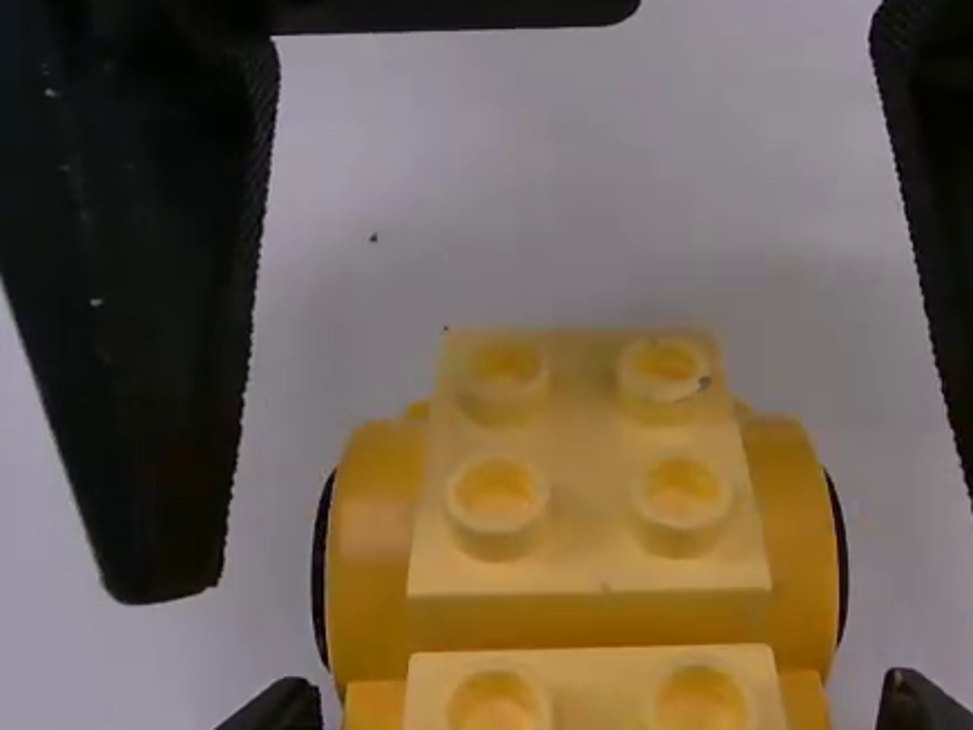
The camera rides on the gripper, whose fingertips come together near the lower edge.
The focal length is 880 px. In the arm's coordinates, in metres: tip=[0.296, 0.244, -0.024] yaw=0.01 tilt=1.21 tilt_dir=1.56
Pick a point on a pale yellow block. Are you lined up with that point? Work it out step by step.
Pale yellow block: pixel (590, 583)
Where the gripper would land if it went straight down: (596, 724)
Gap right in the picture ≈ -0.002 m
Gap up in the picture ≈ 0.003 m
Picture right, in the arm's axes = (cos(yaw), sin(yaw)) = (cos(0.01), sin(0.01)) = (1.000, 0.010)
Picture up, in the arm's axes = (-sin(yaw), cos(yaw)) = (-0.010, 1.000)
Move = gap right × picture right + gap up × picture up = -0.002 × (1.000, 0.010) + 0.003 × (-0.010, 1.000) = (-0.002, 0.003) m
Target = tip + move = (0.296, 0.244) + (-0.002, 0.003) = (0.294, 0.247) m
Distance to move = √((-0.002)² + 0.003²) = 0.004 m
Lined up (within 0.02 m)? 0.004 < 0.02, so yes
